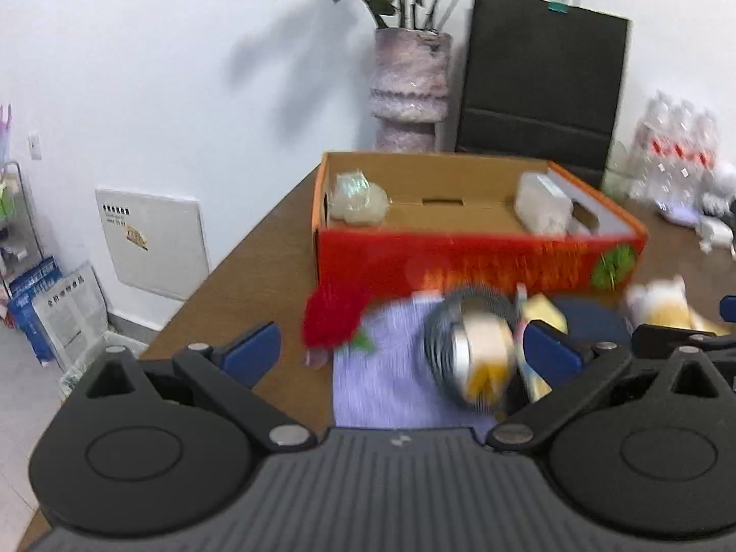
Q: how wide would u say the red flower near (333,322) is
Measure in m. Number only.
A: 0.038
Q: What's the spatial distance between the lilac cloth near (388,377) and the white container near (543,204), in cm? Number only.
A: 29.2
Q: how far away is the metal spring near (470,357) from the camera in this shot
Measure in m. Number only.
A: 0.220
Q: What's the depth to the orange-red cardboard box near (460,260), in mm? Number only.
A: 306
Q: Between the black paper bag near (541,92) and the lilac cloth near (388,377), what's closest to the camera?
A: lilac cloth
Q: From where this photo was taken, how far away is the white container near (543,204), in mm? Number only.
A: 433
